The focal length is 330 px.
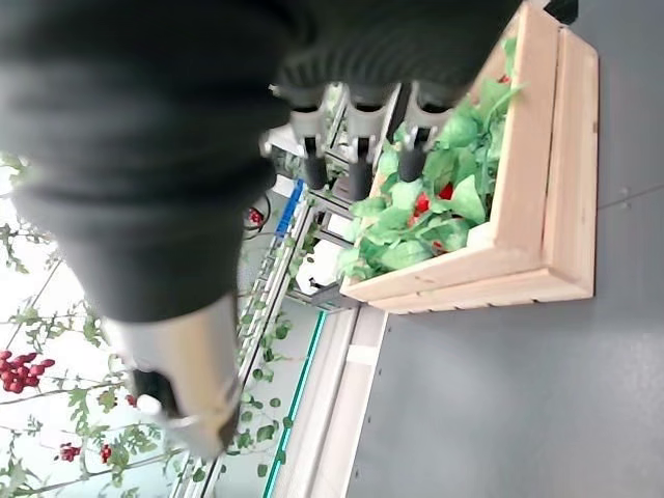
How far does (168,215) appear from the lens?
0.056 metres

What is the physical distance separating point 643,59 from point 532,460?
373 mm

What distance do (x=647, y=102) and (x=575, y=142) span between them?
0.202 ft

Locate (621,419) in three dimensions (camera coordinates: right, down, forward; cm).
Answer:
(20.6, 10.5, 21.9)

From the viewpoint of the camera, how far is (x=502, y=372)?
12.66 inches

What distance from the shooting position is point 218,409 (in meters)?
0.097

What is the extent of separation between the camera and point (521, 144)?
278 millimetres

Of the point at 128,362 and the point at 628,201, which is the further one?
the point at 628,201

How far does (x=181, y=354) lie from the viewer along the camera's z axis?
74 millimetres

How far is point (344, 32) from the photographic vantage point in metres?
0.066

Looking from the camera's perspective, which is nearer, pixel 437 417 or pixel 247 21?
pixel 247 21

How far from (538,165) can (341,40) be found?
0.931 ft

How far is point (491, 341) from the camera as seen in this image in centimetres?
34.8

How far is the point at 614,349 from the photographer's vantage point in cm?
23.8

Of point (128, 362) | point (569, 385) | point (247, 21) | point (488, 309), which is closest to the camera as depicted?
point (247, 21)

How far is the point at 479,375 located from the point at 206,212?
1.207 feet

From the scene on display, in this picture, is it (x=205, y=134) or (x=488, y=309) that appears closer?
(x=205, y=134)

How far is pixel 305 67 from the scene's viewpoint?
0.075 meters

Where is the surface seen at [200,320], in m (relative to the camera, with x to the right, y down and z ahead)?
(-0.026, 0.012, 0.073)

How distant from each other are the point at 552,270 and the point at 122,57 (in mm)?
306

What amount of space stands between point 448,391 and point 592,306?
0.178 m

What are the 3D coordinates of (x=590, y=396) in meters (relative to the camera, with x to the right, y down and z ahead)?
(0.203, 0.098, 0.242)

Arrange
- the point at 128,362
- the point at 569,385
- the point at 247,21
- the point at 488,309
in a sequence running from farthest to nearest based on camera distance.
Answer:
the point at 488,309 → the point at 569,385 → the point at 128,362 → the point at 247,21
